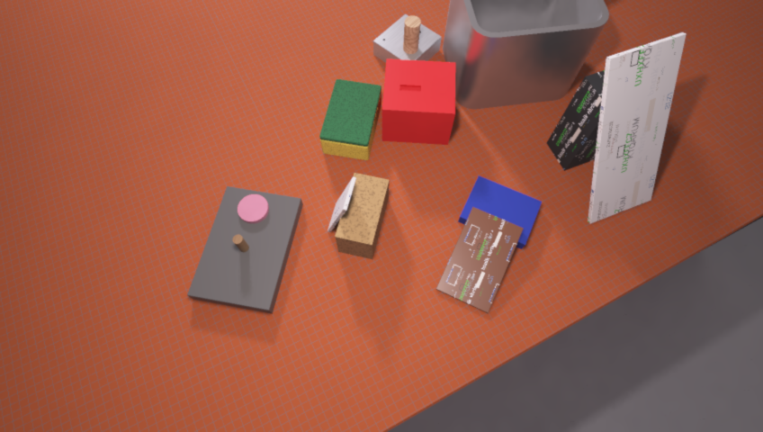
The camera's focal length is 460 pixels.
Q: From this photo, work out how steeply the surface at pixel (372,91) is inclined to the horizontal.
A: 0 deg
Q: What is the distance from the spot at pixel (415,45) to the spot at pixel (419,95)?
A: 4in
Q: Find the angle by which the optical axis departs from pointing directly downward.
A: 25 deg
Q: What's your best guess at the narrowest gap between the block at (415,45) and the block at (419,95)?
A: 1in
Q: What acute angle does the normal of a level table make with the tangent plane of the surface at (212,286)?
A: 90 deg
